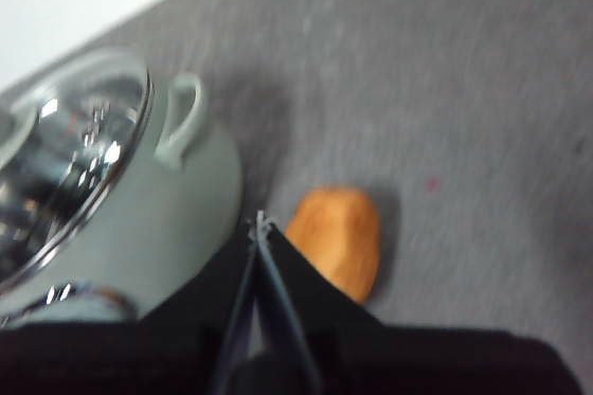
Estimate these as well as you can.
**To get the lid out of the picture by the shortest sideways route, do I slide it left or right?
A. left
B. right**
A

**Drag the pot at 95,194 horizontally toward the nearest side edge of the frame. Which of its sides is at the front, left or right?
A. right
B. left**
B

